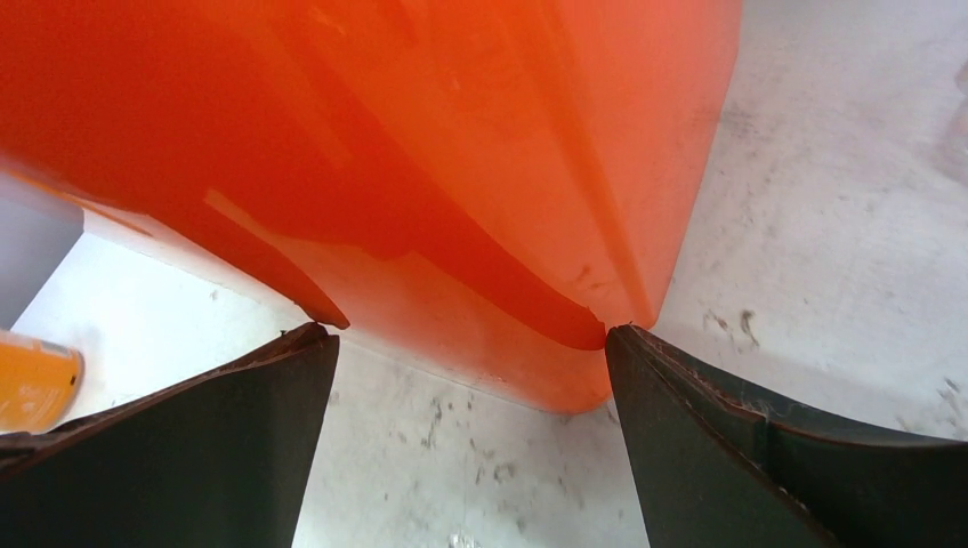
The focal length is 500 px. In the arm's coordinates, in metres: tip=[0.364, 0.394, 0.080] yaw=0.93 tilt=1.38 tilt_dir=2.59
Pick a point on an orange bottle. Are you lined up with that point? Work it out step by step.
Orange bottle: pixel (41, 365)
Where the gripper would land, going straight down: (545, 390)
Offset right in the picture ≈ -0.345 m
Offset up in the picture ≈ 0.047 m
Picture right, in the arm's axes = (cos(yaw), sin(yaw)) = (cos(0.93), sin(0.93)) = (0.598, 0.802)
Picture up, in the arm's axes = (-sin(yaw), cos(yaw)) = (-0.802, 0.598)
Move = offset right * picture right + offset up * picture up = -0.345 * (0.598, 0.802) + 0.047 * (-0.802, 0.598) = (-0.244, -0.249) m
New position = tip + move = (0.364, 0.394) + (-0.244, -0.249) = (0.120, 0.145) m
Length of the move = sqrt((-0.244)^2 + (-0.249)^2) = 0.349 m
Lined up (within 0.02 m)? 0.349 >= 0.02, so no
